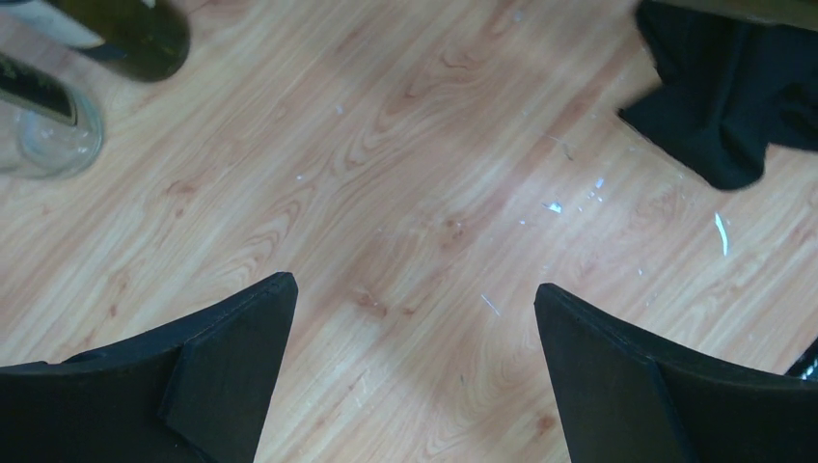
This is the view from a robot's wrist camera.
Prompt: How far and in which direction is the bottle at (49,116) from the gripper's fingertips? Give it as x, y, z in cm using camera axes x right, y down, z forward.
Response: (-25.3, -10.1, 13.5)

